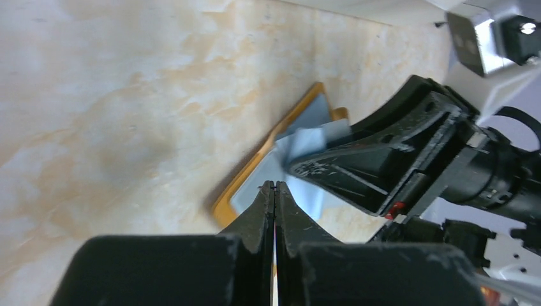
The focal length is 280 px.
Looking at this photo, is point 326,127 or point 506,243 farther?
point 506,243

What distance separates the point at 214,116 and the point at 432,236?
490 mm

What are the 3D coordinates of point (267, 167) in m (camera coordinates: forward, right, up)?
(0.223, -0.006, -0.012)

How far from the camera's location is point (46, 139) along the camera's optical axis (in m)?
0.120

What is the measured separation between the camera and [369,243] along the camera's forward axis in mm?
33

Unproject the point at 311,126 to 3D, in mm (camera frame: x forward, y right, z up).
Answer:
(252, 33, 24)

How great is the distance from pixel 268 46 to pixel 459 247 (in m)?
0.474

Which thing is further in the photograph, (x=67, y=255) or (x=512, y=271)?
(x=512, y=271)

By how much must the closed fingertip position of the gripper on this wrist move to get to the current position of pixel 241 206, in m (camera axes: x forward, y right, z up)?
(0.060, -0.026, -0.021)

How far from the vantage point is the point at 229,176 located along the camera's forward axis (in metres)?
0.203

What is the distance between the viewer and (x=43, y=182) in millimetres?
122

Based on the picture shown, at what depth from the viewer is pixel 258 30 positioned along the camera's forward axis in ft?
0.651

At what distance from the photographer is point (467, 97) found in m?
0.181

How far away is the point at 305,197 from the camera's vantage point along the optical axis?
271 mm

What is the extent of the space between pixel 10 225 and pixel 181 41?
119 mm

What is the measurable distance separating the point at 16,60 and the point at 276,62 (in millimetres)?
154

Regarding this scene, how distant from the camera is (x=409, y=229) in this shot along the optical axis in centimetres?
52.7

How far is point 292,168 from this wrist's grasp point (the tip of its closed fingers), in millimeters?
71

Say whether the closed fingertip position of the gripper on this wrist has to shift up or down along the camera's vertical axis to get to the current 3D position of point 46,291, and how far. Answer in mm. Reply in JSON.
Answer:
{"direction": "down", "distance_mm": 47}

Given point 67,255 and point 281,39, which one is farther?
point 281,39

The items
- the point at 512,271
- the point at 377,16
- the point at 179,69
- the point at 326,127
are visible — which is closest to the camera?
the point at 179,69

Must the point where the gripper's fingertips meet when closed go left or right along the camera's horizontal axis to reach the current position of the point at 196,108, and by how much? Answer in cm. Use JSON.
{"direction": "left", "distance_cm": 4.9}

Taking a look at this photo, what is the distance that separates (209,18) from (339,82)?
0.164 m

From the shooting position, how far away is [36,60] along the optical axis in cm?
11.3

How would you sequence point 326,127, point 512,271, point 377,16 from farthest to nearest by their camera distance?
point 512,271 → point 377,16 → point 326,127

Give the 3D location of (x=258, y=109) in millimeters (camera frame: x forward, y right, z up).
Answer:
(211, -13, 33)

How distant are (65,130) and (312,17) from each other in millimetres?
205
